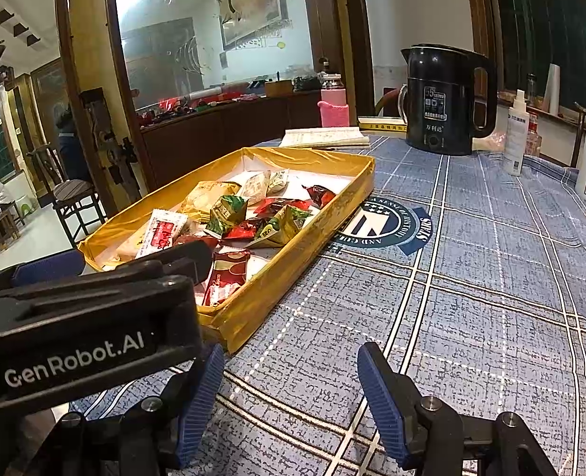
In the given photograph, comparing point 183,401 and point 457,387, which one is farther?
point 457,387

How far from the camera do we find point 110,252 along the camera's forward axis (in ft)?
0.96

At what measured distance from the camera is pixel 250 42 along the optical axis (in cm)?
139.2

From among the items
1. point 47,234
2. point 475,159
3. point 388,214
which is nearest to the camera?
point 388,214

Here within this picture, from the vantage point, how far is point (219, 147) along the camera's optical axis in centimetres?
140.9

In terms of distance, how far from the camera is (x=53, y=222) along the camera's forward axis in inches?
104.76

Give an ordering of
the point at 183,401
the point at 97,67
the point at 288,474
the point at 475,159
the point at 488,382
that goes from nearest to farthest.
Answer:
the point at 183,401 < the point at 288,474 < the point at 488,382 < the point at 475,159 < the point at 97,67

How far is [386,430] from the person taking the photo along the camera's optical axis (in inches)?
2.60

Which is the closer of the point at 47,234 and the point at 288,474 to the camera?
the point at 288,474

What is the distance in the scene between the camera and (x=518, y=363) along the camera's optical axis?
0.459 ft

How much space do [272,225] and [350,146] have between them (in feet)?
1.28

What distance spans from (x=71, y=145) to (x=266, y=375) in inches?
87.63

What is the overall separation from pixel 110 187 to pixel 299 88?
1167 mm

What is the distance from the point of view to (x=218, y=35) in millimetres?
1280

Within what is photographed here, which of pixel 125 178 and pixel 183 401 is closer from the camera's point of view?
pixel 183 401

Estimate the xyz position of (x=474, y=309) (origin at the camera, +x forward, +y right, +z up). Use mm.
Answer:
(189, 141, -51)

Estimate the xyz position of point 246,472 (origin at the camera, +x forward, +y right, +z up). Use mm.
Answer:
(110, -24, -118)

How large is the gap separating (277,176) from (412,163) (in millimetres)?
256

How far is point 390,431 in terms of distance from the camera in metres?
0.06

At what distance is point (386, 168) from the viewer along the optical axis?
0.45 metres

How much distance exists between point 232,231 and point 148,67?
137.1cm

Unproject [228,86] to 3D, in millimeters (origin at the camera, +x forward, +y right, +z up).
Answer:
(1470, -358, 873)

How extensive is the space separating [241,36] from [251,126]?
57.3cm
